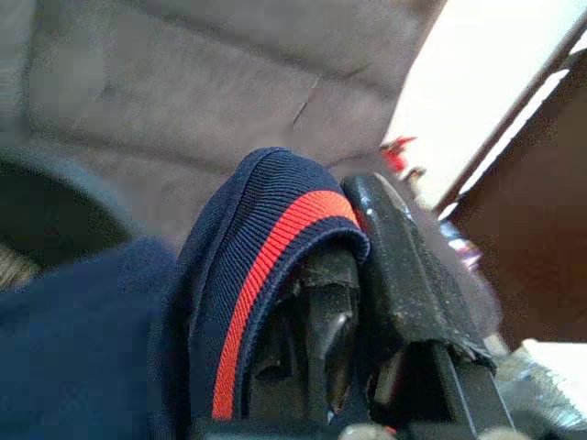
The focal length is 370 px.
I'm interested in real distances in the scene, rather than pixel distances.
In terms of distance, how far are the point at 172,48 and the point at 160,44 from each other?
0.086 feet

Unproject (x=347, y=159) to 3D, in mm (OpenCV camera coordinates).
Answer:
(142, -149, 987)

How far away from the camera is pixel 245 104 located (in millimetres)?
861

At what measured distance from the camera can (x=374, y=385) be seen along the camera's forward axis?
6.2 cm

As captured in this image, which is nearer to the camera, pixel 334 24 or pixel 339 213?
pixel 339 213

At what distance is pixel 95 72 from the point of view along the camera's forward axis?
759 mm

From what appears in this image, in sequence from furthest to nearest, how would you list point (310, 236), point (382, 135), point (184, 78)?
point (382, 135) > point (184, 78) > point (310, 236)

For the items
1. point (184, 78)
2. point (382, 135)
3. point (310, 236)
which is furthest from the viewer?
point (382, 135)

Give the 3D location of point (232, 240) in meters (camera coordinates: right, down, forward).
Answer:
(-0.012, 0.005, 0.072)

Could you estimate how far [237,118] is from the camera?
862 mm

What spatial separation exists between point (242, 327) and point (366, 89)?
0.988 metres

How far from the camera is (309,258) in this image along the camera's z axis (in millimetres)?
59

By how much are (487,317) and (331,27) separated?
719 mm

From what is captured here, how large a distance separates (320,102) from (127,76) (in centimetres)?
44.3

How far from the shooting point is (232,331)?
61 mm

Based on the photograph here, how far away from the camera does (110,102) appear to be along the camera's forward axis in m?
0.779

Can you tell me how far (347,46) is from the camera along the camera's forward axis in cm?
89.4

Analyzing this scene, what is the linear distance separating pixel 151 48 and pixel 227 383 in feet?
2.823

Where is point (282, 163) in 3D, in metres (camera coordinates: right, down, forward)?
(-0.002, -0.010, 0.075)

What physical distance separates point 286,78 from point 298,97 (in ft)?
0.174

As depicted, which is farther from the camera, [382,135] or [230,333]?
[382,135]

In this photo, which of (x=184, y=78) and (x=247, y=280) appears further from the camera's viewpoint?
(x=184, y=78)

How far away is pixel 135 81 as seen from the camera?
2.558ft
